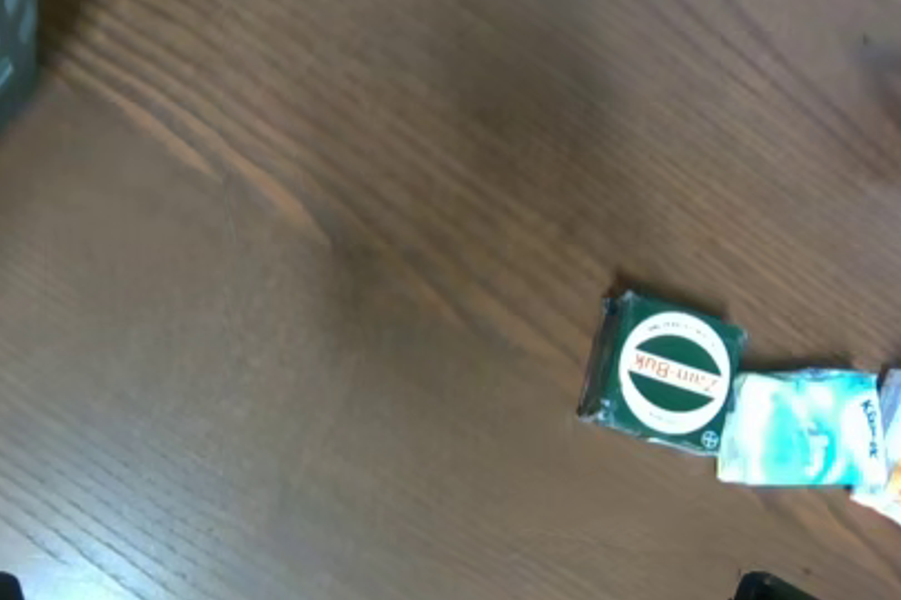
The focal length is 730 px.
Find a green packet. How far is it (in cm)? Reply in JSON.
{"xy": [664, 361], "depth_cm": 33.0}
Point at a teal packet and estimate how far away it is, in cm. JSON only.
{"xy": [802, 438], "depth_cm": 33.2}
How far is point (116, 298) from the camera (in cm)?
32.2
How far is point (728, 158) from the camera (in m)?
0.37
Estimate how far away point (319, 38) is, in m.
0.35
